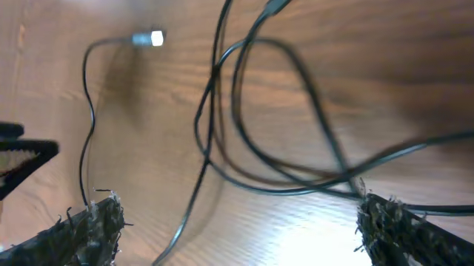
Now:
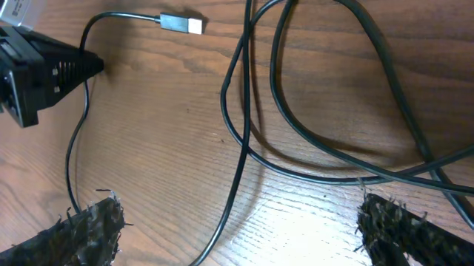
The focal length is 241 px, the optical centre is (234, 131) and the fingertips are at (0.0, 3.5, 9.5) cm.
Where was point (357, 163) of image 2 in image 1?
[290, 178]
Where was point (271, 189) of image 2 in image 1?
[233, 200]
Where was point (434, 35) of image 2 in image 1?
[343, 74]
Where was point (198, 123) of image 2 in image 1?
[183, 146]
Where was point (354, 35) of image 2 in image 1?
[290, 74]
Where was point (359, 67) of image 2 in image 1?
[295, 99]
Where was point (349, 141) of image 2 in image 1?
[289, 159]
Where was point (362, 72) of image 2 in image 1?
[297, 103]
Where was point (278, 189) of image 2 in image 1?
[238, 200]
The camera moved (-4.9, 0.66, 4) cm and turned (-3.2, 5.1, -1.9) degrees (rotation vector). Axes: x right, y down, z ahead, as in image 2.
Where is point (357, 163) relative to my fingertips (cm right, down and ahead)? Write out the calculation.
Same point in image 1: (290, 178)
Lens distortion: small
Without the rotation = (290, 178) rotated by (3.2, -5.1, 1.9) degrees = (266, 165)
Disparity in x = 266 - 357 = -91 px
Pixels from centre = 266 - 234 = 32 px
Depth = (focal length * move right - pixels from centre * move ahead) / disparity = (241 * (-4.9) - 32 * 4) / (-91) = (-1180.9 - 128) / (-91) = -1308.9 / (-91) = 14.4 cm
Right of the camera = (x - centre x) * depth / focal length = (357 - 234) * 14.4 / 241 = 7.3 cm
Down from the camera = (y - centre y) * depth / focal length = (163 - 131) * 14.4 / 241 = 1.9 cm
Offset = (right, down, depth) - fingertips = (7.3, 1.9, 14.4) - (0.0, 3.5, 9.5) = (7.3, -1.6, 4.9) cm
Would closing now pinch that exact spot? no
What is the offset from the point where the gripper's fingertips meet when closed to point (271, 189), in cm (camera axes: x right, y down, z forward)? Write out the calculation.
Same point in image 1: (233, 200)
Lens distortion: small
Without the rotation = (233, 200) rotated by (3.2, -5.1, 1.9) degrees = (210, 186)
Disparity in x = 210 - 271 = -61 px
Pixels from centre = 210 - 234 = -24 px
Depth = (focal length * move right - pixels from centre * move ahead) / disparity = (241 * (-4.9) - (-24) * 4) / (-61) = (-1180.9 - (-96)) / (-61) = -1084.9 / (-61) = 17.8 cm
Right of the camera = (x - centre x) * depth / focal length = (271 - 234) * 17.8 / 241 = 2.7 cm
Down from the camera = (y - centre y) * depth / focal length = (189 - 131) * 17.8 / 241 = 4.3 cm
Offset = (right, down, depth) - fingertips = (2.7, 4.3, 17.8) - (0.0, 3.5, 9.5) = (2.7, 0.8, 8.3) cm
Would closing now pinch that exact spot? no
